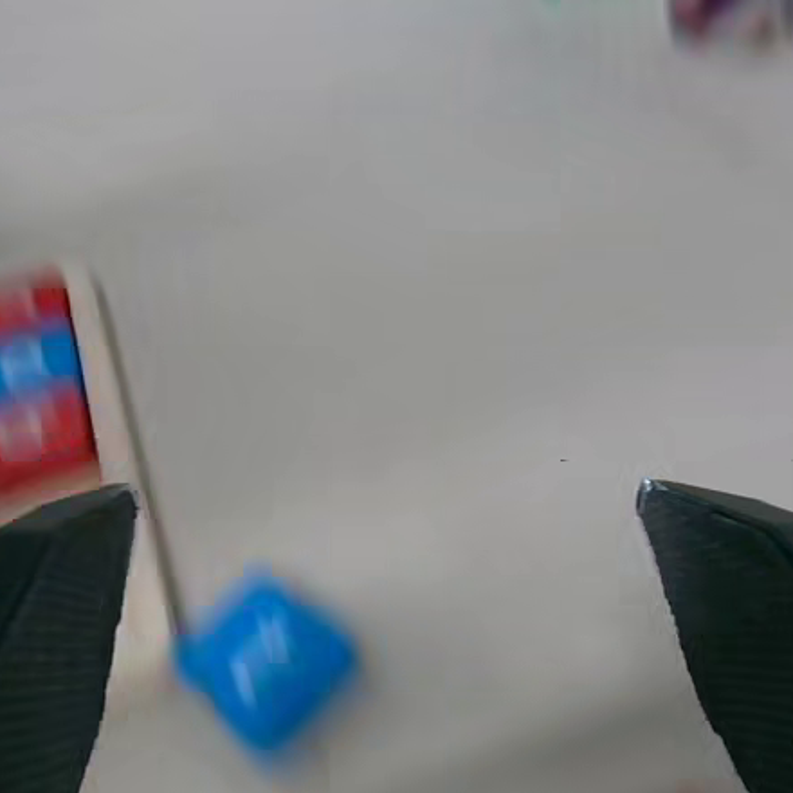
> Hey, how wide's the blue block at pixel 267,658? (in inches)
1.1 inches
